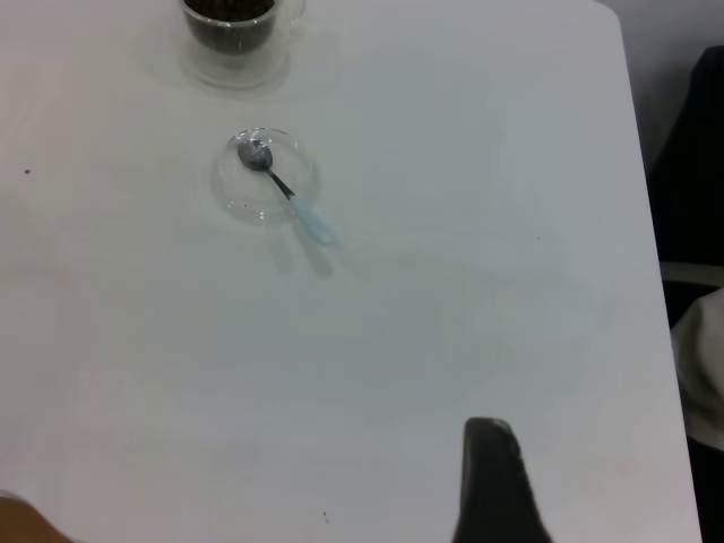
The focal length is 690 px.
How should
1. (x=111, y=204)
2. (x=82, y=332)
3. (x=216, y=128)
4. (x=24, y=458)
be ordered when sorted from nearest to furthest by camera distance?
(x=24, y=458) < (x=82, y=332) < (x=111, y=204) < (x=216, y=128)

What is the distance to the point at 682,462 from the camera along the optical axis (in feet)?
1.59

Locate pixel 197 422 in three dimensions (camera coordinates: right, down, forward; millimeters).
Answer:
(-106, 96, 458)

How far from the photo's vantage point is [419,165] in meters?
0.59

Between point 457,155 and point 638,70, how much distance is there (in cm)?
39.5

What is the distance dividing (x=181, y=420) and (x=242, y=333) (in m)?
0.07

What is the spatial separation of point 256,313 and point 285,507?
138 mm

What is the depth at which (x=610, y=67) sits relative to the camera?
678 millimetres

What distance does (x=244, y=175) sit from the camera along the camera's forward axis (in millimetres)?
563

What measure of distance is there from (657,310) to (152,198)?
40.6cm

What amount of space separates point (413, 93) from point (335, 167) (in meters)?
0.12

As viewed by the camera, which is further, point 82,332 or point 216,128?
point 216,128

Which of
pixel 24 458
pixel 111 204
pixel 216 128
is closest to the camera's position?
pixel 24 458

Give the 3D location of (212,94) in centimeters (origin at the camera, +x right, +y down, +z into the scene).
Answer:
(-12.5, -16.0, 60.1)

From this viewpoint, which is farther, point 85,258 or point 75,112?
point 75,112

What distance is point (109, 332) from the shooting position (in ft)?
1.58

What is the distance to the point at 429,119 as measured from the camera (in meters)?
0.62

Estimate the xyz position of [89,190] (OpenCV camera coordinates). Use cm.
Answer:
(-20.6, -6.8, 53.7)

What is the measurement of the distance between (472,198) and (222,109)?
0.745 ft

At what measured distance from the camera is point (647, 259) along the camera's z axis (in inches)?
22.36

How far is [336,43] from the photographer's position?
65.0cm

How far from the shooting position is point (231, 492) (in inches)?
17.28
